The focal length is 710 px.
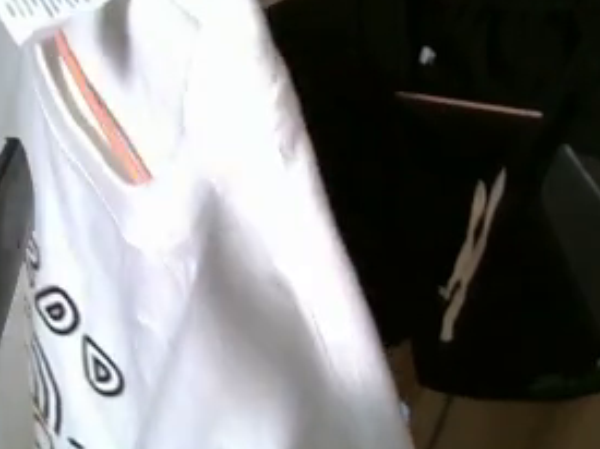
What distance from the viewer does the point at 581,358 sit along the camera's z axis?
72.4 cm

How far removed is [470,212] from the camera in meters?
0.623

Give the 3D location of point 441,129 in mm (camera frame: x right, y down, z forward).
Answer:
(118, -80, 604)

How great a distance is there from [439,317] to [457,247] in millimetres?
84

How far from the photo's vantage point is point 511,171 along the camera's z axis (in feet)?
1.963

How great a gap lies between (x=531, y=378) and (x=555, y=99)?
31.5cm

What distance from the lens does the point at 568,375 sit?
0.745 meters

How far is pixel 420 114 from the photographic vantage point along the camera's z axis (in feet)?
1.975

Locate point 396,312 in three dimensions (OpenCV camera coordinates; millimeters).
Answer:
(92, 86, 706)

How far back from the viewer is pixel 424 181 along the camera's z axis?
2.046 ft

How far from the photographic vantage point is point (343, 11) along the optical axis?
56.3cm

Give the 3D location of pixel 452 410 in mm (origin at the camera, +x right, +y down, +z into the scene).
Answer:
(279, 345, 1342)

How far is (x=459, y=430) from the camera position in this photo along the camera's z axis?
1.369 m

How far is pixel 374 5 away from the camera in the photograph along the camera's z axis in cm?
55.5
